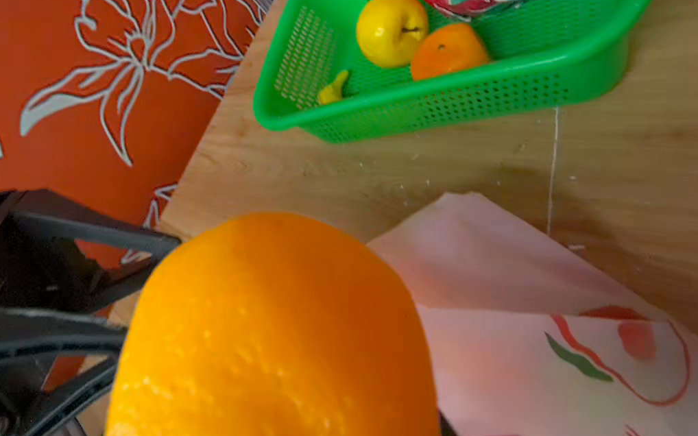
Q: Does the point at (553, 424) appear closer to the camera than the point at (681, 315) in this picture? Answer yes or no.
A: Yes
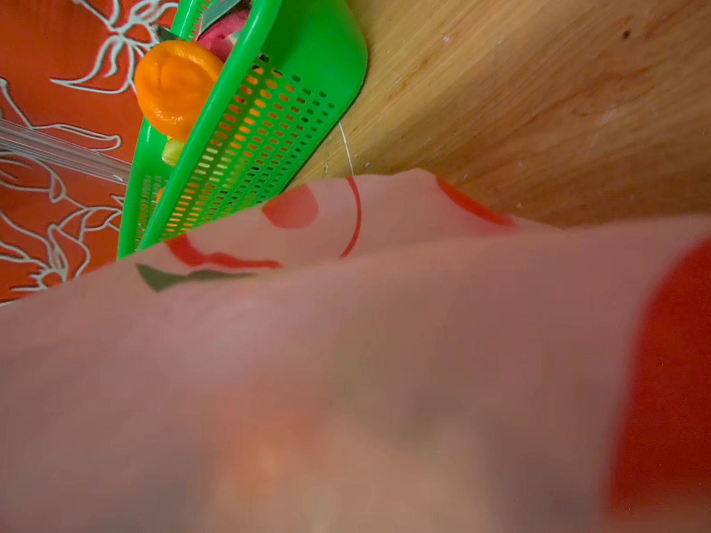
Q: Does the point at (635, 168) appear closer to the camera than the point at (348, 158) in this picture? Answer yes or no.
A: Yes
